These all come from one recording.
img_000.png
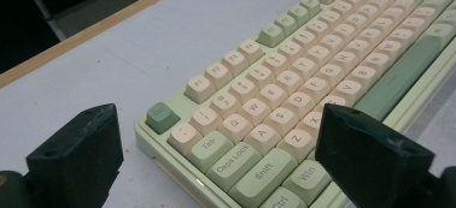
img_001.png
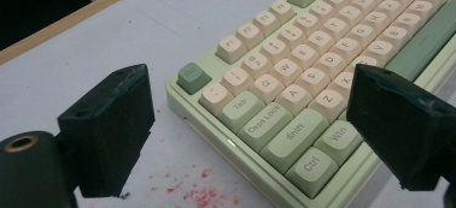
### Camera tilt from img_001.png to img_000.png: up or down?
up

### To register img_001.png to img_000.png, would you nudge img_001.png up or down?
down

